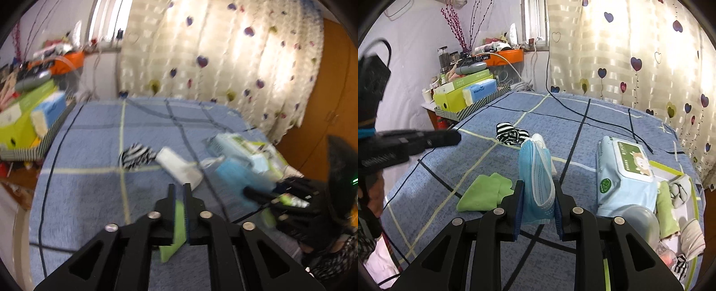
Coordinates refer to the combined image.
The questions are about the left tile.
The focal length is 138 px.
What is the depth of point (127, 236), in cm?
5.9
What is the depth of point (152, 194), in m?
0.230
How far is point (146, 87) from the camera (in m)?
0.563
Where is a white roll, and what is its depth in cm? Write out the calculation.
Location: (179, 166)
Edges: (160, 151), (199, 184)
Apparent span = sqrt((199 - 160)^2 + (184 - 151)^2) = 51 px
True span: about 10.2 cm
Depth = focal length * true span / apparent span = 138 * 10.2 / 51 = 27.6 cm
